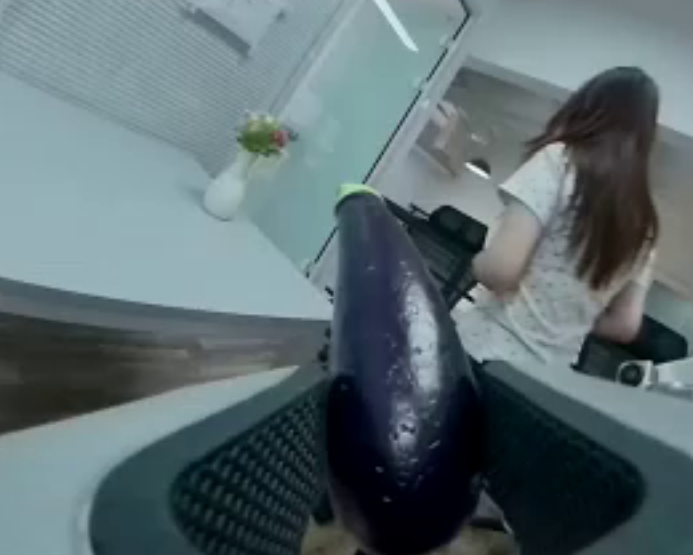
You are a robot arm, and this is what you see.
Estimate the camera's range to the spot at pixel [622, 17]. 187.0 centimetres
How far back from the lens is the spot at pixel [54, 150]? 83.6 centimetres
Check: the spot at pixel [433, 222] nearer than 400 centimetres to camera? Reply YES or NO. YES
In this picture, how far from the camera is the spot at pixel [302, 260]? 263.1 centimetres
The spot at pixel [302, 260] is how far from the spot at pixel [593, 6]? 264.6 centimetres
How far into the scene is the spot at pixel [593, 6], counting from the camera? 197.3 centimetres
